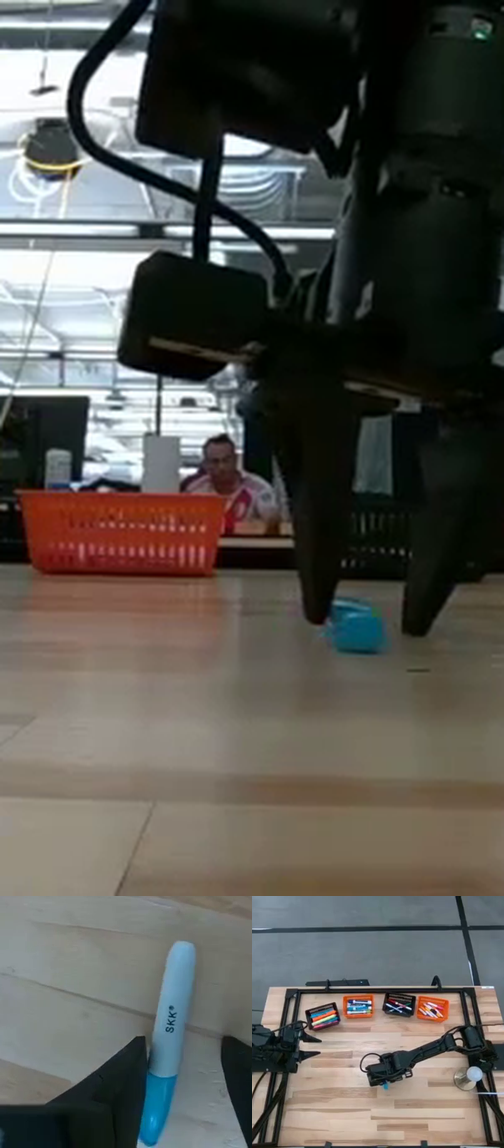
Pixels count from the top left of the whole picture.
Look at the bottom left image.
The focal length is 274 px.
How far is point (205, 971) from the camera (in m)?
0.09
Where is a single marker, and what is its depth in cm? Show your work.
Pixel: (168, 1017)
Edges: (152, 1040), (182, 1046)
Size in the image = sqrt((182 - 152)^2 + (1046 - 1040)^2) = 31 px
Real size: about 1.0 cm
Depth = focal length * real size / size in the image = 274 * 1.0 / 31 = 8.8 cm
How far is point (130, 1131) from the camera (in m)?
0.07
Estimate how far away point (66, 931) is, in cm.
8.7
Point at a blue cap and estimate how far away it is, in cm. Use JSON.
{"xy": [159, 1089], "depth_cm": 9.3}
